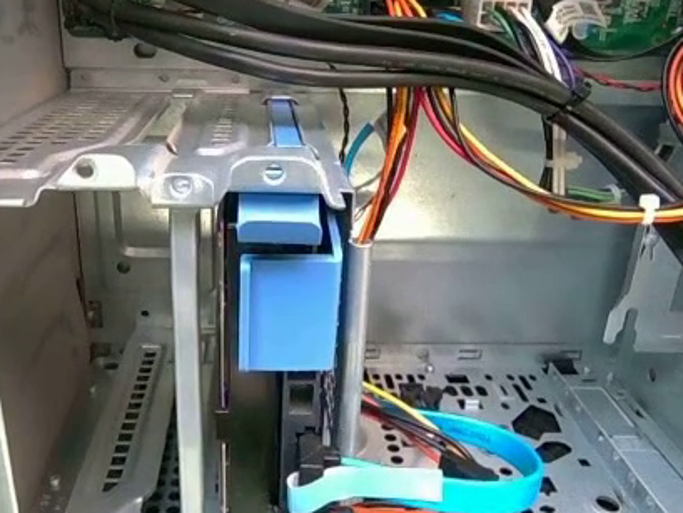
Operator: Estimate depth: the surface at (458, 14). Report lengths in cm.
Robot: 23.6 centimetres
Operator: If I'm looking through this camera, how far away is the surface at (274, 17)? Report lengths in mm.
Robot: 181 millimetres
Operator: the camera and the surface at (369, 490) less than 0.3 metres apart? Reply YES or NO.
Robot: YES
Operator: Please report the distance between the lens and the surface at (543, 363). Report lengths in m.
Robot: 0.337 metres
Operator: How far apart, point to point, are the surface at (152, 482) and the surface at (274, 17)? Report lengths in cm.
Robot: 15.0 centimetres
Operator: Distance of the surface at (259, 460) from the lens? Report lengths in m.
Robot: 0.158 metres
